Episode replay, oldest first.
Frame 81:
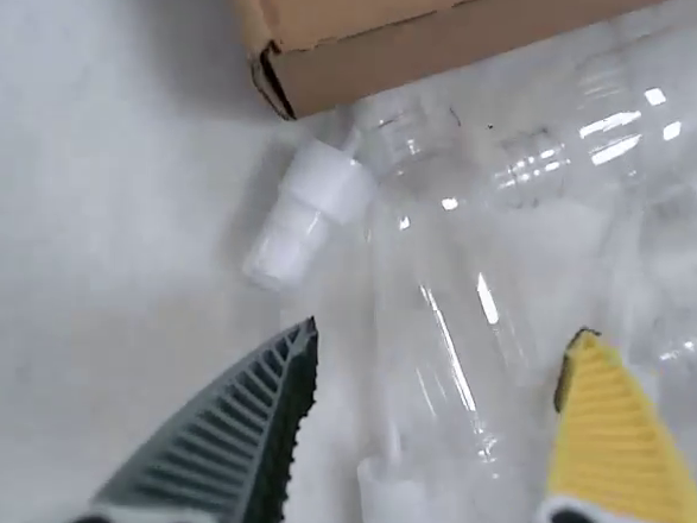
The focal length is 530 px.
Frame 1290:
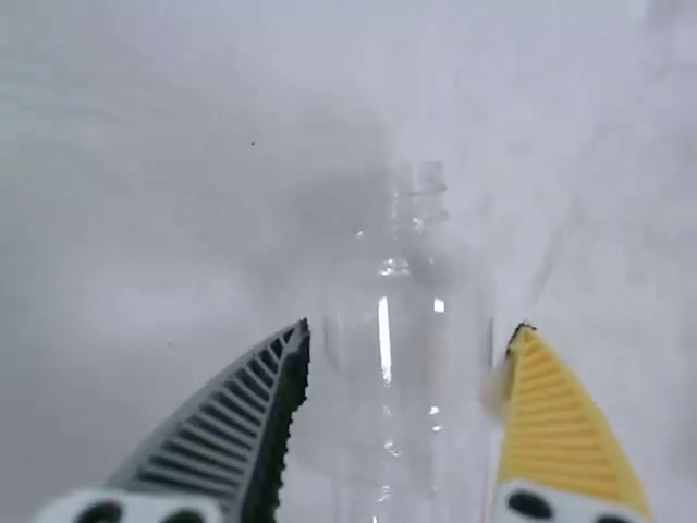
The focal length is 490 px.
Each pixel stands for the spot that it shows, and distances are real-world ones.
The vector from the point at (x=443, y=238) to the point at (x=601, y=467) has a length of 72 mm.
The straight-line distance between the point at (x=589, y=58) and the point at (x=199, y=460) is 129 mm.
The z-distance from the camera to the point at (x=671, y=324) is 143 mm.
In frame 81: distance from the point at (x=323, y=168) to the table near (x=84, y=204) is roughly 77 mm
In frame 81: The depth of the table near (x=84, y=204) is 169 mm.
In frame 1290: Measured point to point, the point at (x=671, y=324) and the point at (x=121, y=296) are 161 mm apart.
